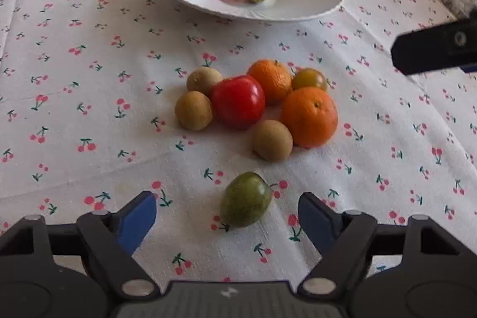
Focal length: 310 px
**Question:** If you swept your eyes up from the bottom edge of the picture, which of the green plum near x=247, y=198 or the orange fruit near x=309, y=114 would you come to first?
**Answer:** the green plum

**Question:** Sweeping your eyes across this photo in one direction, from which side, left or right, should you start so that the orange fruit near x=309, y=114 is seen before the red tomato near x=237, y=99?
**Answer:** right

